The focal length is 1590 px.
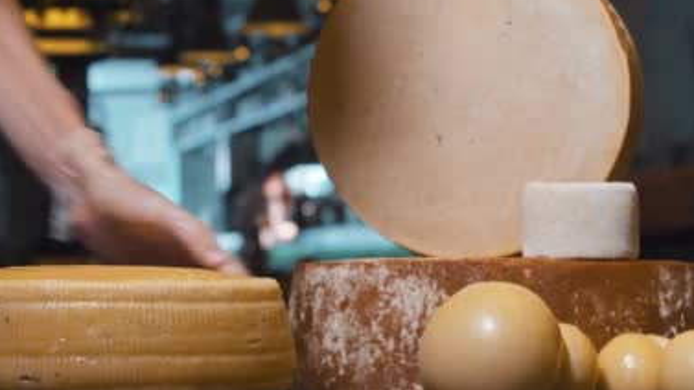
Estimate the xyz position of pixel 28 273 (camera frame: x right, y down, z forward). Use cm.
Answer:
(-20, 5, 99)

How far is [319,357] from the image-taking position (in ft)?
4.49

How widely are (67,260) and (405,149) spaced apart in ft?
9.90

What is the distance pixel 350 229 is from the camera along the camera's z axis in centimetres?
1108

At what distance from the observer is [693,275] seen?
134 cm

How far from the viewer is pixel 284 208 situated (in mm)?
10930

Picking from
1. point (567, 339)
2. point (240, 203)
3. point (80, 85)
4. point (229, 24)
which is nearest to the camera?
point (567, 339)

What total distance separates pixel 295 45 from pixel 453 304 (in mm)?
13455

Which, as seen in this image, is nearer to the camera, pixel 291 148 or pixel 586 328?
pixel 586 328

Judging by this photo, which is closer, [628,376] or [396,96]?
[628,376]

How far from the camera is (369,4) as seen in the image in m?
1.45

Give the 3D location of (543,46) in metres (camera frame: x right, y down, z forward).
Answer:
(0.17, -0.13, 1.41)

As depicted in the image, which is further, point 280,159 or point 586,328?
point 280,159

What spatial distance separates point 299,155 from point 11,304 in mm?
13473

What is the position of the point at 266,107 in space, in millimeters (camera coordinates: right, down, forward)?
(-992, -1071, 19469)

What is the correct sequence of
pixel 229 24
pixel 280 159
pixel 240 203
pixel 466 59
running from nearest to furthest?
1. pixel 466 59
2. pixel 240 203
3. pixel 280 159
4. pixel 229 24

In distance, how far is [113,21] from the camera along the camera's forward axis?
213 inches

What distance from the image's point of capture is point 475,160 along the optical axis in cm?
141

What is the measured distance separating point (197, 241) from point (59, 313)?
12.6 inches

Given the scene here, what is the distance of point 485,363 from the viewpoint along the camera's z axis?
1.09 metres

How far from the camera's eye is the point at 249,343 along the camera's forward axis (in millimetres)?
989

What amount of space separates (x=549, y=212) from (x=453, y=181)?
0.43 ft

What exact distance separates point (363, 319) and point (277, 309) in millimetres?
320
